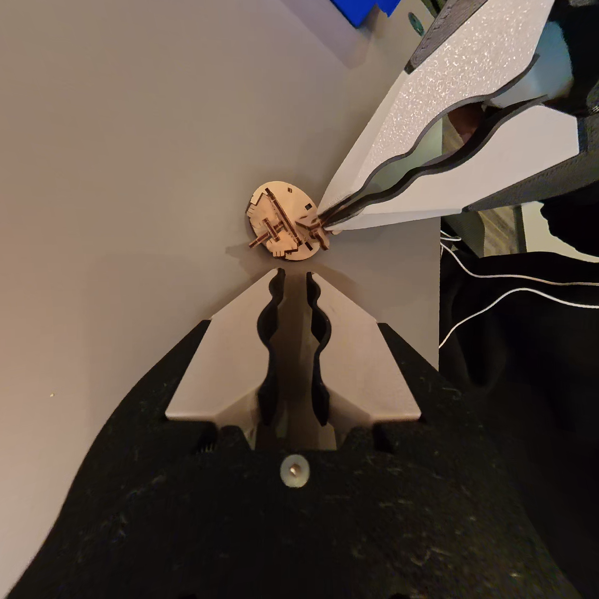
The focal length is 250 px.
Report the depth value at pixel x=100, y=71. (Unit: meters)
0.125 m
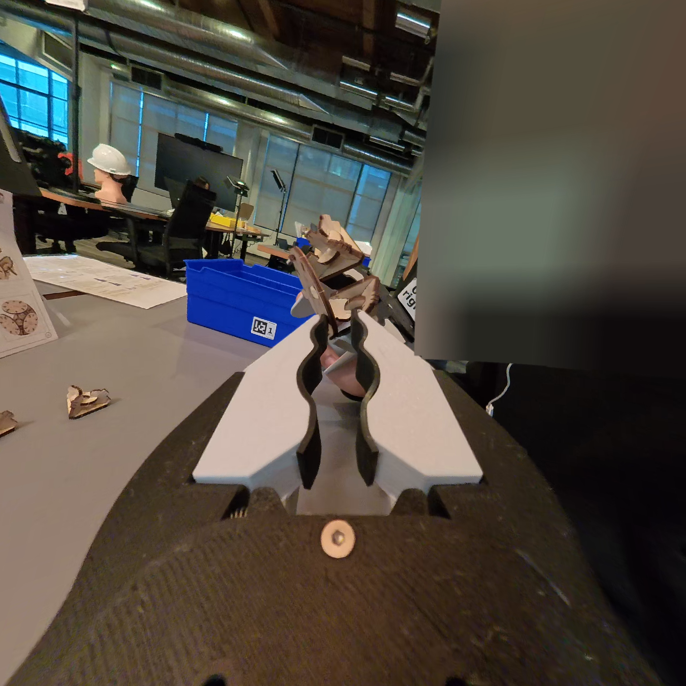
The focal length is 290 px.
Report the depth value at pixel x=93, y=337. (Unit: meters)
0.359 m
